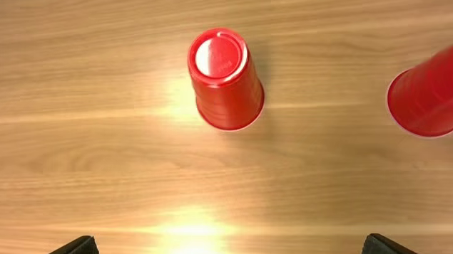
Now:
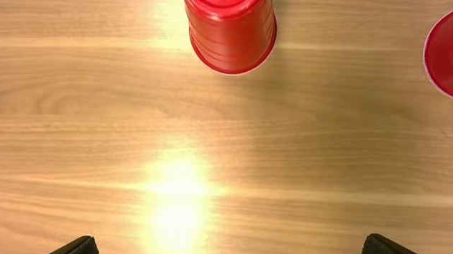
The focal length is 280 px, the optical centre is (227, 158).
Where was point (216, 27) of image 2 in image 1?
[215, 93]
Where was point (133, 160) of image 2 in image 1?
[150, 206]
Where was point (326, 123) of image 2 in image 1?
[313, 165]
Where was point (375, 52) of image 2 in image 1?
[346, 106]
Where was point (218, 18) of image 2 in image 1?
[216, 86]
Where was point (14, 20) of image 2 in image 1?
[62, 101]
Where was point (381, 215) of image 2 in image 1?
hidden
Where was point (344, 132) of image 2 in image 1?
[329, 172]
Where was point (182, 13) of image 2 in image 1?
[190, 87]
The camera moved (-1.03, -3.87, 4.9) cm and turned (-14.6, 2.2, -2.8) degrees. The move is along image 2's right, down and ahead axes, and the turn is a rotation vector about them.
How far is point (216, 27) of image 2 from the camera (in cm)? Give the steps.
Same point in image 1: (215, 93)
Lens distortion: small
With the camera's turn undone = (215, 93) rotated by (14.6, -2.2, 2.8) degrees = (208, 10)
Disparity in y = 10 - 27 = -17 px
Pixels from centre = 10 - 158 = -148 px
Depth = (focal length * move down - pixels from centre * move ahead) / disparity = (280 * (-3.87) - (-148) * 4.9) / (-17) = (-1083.6 - (-725.2)) / (-17) = -358.4 / (-17) = 21.1 cm
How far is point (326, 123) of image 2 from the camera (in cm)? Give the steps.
Same point in image 1: (313, 165)
Lens distortion: small
With the camera's turn undone = (313, 165) rotated by (14.6, -2.2, 2.8) degrees = (305, 97)
Disparity in y = 97 - 123 = -26 px
Pixels from centre = 97 - 158 = -61 px
Depth = (focal length * move down - pixels from centre * move ahead) / disparity = (280 * (-3.87) - (-61) * 4.9) / (-26) = (-1083.6 - (-298.9)) / (-26) = -784.7 / (-26) = 30.2 cm
